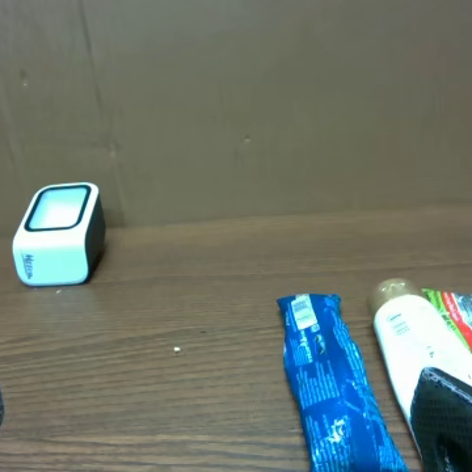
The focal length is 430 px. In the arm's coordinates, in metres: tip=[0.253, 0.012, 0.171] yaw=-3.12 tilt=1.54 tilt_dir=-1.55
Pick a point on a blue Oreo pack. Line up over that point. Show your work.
Blue Oreo pack: at (346, 434)
Going straight down, the gripper lands: below the picture
Error right in the picture ≈ 0.069 m
Error up in the picture ≈ 0.104 m
Picture right, in the arm's axes = (cos(yaw), sin(yaw)) = (cos(-3.12), sin(-3.12)) = (-1.000, -0.022)
Picture up, in the arm's axes = (-sin(yaw), cos(yaw)) = (0.022, -1.000)
Move = error right × picture right + error up × picture up = 0.069 × (-1.000, -0.022) + 0.104 × (0.022, -1.000) = (-0.067, -0.106) m
New position = tip + move = (0.253, 0.012) + (-0.067, -0.106) = (0.186, -0.094) m
Length of the move = √((-0.067)² + (-0.106)²) = 0.125 m
Lined up before moving (within 0.02 m)? 0.125 ≥ 0.02, so no
